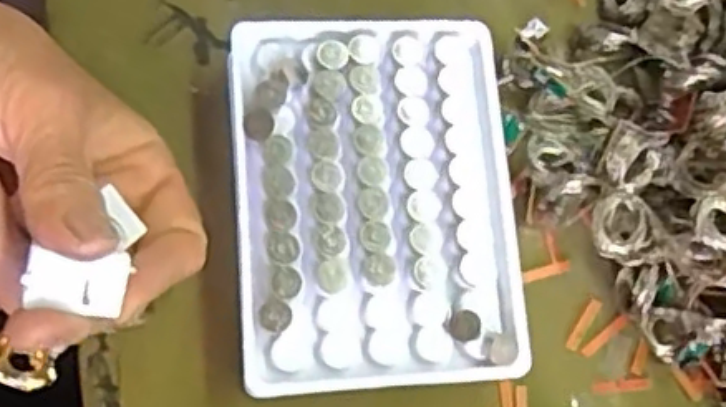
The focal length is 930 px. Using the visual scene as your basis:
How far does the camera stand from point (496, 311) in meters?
0.313

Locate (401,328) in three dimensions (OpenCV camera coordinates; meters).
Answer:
(0.013, 0.042, 0.310)

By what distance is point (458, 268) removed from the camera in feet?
1.031

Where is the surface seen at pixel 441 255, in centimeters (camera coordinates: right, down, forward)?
(2.7, 1.8, 31.6)

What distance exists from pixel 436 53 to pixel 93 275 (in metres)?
0.147

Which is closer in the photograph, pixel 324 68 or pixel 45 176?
pixel 45 176

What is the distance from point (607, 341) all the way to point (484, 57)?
0.372 feet

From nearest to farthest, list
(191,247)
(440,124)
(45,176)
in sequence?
(45,176) → (191,247) → (440,124)

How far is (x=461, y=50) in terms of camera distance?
336mm

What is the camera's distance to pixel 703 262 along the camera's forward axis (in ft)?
1.057

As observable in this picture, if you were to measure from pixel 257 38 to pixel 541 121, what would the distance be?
0.112 m

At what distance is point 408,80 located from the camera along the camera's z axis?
33.1 cm

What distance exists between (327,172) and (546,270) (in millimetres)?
93

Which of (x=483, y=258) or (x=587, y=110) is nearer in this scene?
(x=483, y=258)

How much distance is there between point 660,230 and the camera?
1.074ft

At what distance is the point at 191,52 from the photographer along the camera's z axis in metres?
0.355

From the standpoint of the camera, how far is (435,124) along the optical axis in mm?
329

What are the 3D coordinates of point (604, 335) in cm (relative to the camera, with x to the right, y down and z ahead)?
(8.8, 4.8, 34.0)

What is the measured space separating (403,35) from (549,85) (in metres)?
0.062

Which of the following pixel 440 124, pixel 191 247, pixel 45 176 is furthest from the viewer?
pixel 440 124

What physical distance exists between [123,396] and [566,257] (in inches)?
6.57

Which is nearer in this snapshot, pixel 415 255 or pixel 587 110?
pixel 415 255

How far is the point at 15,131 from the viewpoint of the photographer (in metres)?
0.267
